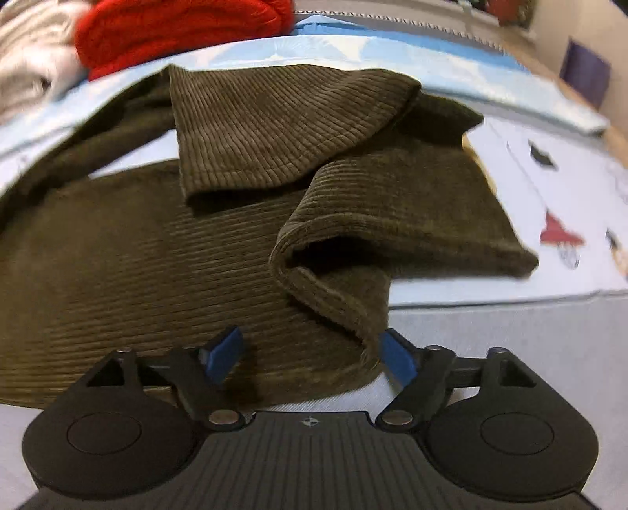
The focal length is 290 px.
the brown corduroy pants seen at (130, 255) depth estimate (m) = 0.200
the point at (450, 243) z distance from camera (m) = 0.183
the point at (224, 105) minus the point at (190, 365) depth (m) = 0.195
the point at (148, 203) depth from viewpoint (m) = 0.230
the point at (466, 53) range from camera (m) = 0.521
